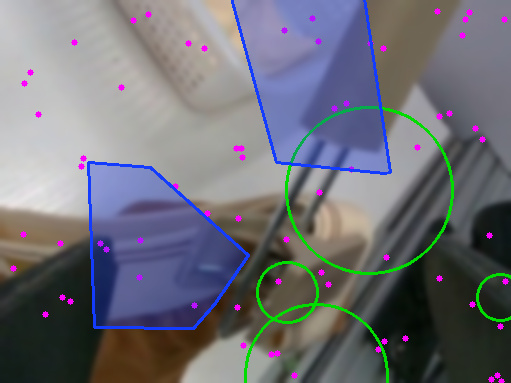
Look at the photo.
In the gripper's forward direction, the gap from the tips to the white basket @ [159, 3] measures 27.6 centimeters.
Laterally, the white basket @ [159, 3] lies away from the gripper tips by 8.8 centimeters left.
